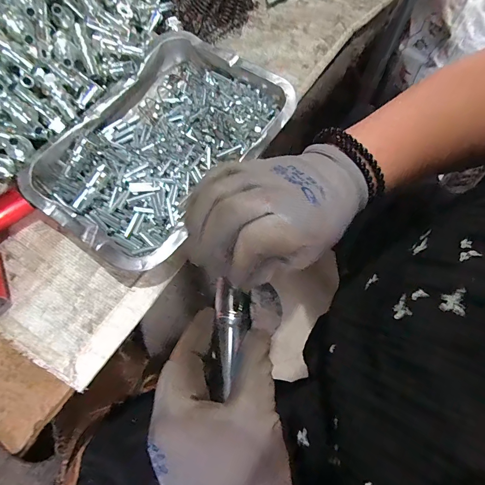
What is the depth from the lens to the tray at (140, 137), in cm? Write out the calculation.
Edge pixels: (236, 55), (76, 238)
Physical size parallel to the image plane ≈ 25.0 cm
Size in the image = √((236 - 76)² + (238 - 55)²) = 243 px
Focal length ≈ 340 px
Depth = focal length × physical size / size in the image = 340 × 25.0 / 243 = 35.0 cm
